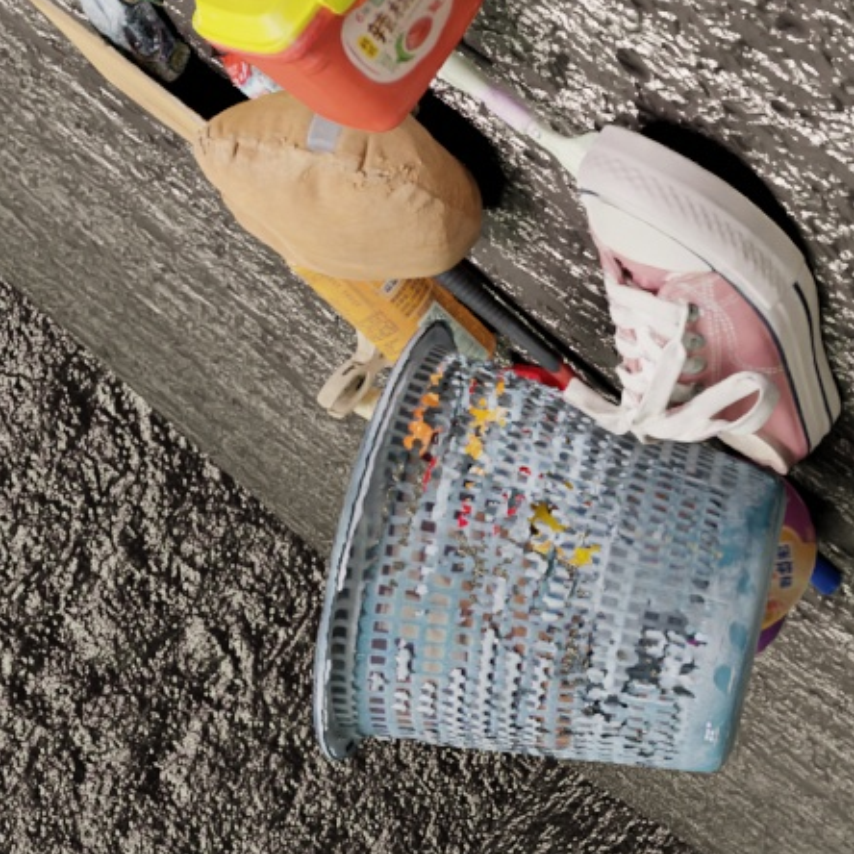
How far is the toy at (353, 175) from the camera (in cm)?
91.8
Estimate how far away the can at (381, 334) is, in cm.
111.3
